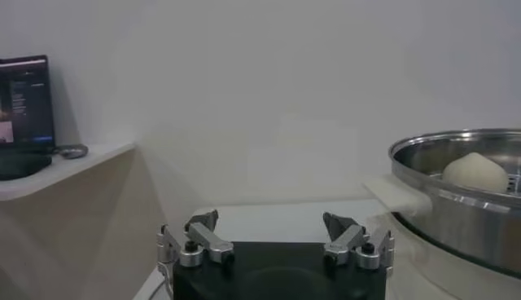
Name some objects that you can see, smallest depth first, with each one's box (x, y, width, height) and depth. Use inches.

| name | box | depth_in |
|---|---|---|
| metal steamer pot | [389, 129, 132, 149] | 9.1 |
| white steamed bun | [443, 152, 66, 41] | 14.8 |
| white shelf | [0, 143, 134, 58] | 21.7 |
| silver computer mouse | [57, 144, 32, 15] | 24.3 |
| black laptop | [0, 55, 55, 125] | 29.3 |

